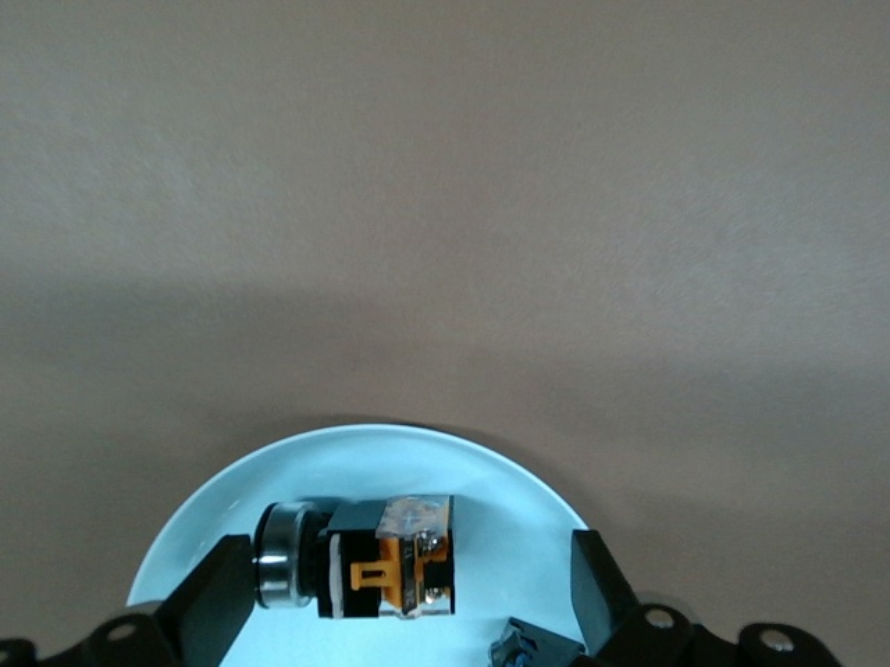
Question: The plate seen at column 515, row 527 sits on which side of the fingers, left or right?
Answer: right

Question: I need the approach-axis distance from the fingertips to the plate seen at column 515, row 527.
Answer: Roughly 0.040 m ahead of the tips.

